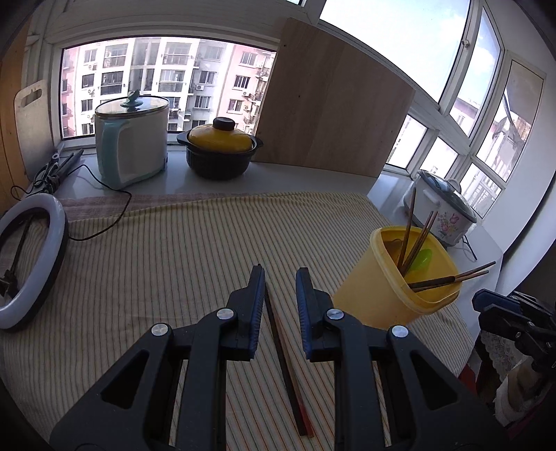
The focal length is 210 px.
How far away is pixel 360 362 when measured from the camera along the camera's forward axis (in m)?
0.06

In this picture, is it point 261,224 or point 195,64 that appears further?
point 195,64

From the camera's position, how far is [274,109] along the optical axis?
19.65 inches

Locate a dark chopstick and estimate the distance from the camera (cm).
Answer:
(284, 364), 21.0 cm

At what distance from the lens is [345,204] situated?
0.53 m

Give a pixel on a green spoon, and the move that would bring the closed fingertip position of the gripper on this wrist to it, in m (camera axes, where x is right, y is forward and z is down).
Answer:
(421, 258), offset (0.211, 0.132, 0.023)

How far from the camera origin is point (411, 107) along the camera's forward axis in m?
0.68

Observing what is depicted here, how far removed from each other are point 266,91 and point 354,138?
1.123ft

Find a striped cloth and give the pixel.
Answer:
(156, 264)

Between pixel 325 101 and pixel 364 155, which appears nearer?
pixel 325 101

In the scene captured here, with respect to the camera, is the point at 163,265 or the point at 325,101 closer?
the point at 163,265

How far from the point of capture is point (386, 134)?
68.8 cm

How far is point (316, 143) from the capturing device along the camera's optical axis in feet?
2.01

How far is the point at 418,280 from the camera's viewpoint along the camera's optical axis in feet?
0.87

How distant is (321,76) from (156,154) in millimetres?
453

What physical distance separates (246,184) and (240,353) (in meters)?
0.44

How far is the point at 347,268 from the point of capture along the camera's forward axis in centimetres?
36.5

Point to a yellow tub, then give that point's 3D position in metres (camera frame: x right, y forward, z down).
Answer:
[379, 301], at (0.104, 0.193, 0.085)

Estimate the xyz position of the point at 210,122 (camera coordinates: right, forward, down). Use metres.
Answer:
(-0.198, 0.558, -0.281)

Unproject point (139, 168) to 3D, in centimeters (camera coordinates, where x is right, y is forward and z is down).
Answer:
(-26.9, 34.5, -9.8)

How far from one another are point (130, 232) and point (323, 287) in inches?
12.38
